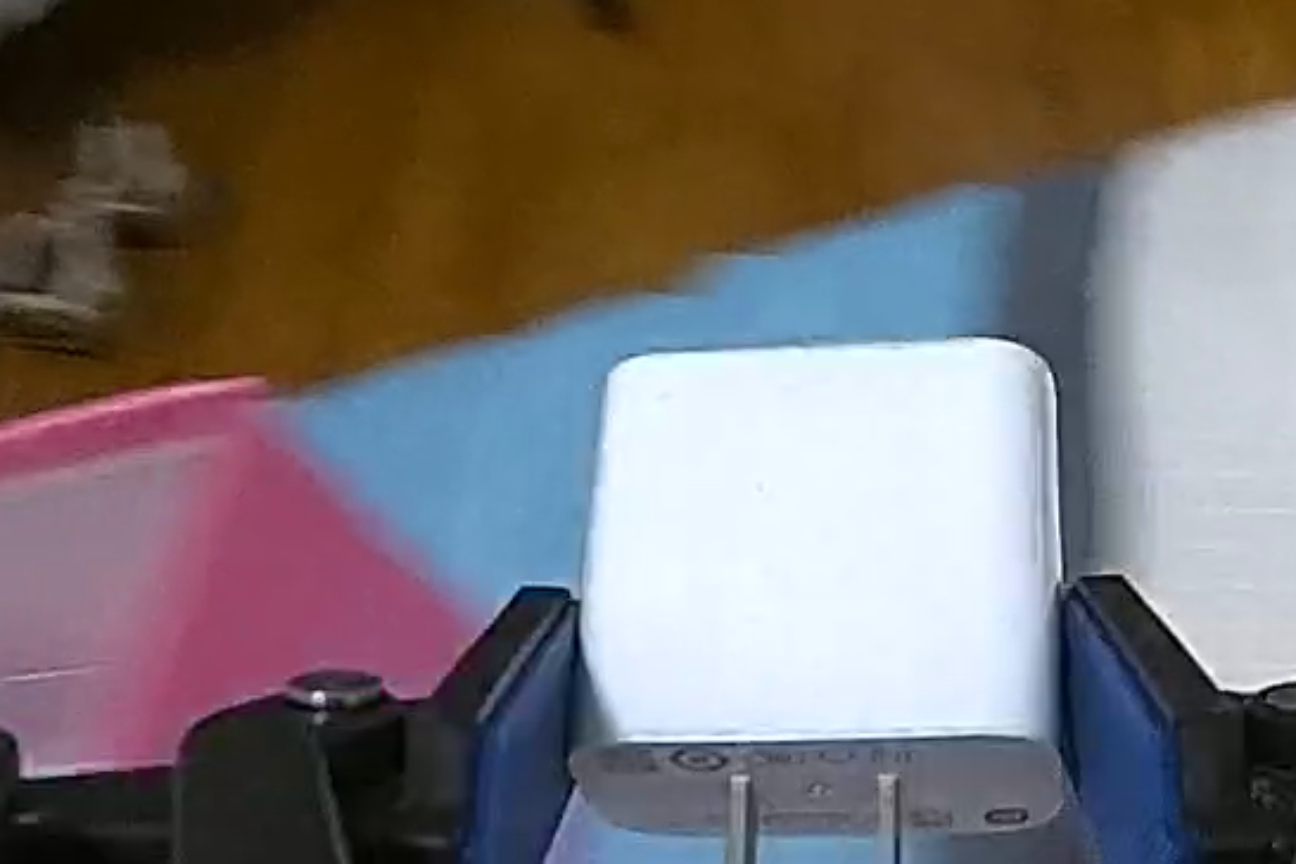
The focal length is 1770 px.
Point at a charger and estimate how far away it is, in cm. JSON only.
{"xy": [815, 532], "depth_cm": 12.9}
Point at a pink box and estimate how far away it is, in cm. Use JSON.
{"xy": [91, 575], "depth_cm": 31.7}
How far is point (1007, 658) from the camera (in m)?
0.122
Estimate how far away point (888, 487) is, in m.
0.131
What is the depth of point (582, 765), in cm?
12.3
